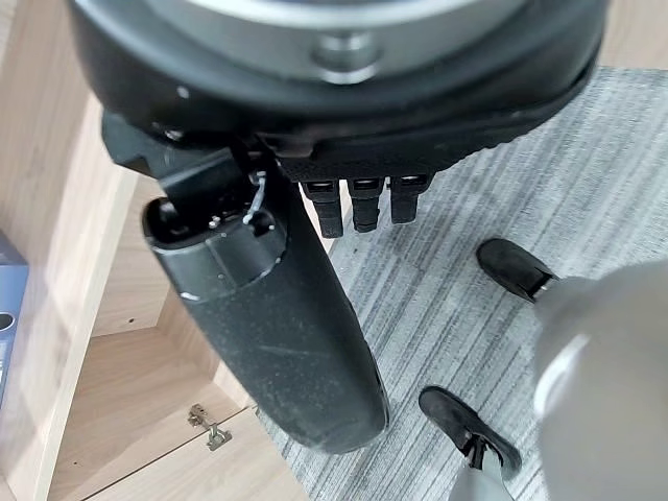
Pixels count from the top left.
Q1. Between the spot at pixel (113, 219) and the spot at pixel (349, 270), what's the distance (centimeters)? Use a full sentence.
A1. A straight line from the spot at pixel (113, 219) to the spot at pixel (349, 270) would be 44.4 cm long.

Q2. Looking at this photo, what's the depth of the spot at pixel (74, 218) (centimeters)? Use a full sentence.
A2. Relative to the camera, the spot at pixel (74, 218) sits at a depth of 31.9 cm.

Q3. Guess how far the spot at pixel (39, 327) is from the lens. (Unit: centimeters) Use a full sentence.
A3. From where the picture was taken, the spot at pixel (39, 327) is about 35.5 cm away.

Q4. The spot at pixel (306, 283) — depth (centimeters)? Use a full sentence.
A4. Seen from the camera, the spot at pixel (306, 283) lies at a depth of 6.8 cm.

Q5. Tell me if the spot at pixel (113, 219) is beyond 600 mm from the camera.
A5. no

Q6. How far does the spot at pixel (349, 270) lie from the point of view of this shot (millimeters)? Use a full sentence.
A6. From the lens, the spot at pixel (349, 270) is about 668 mm away.

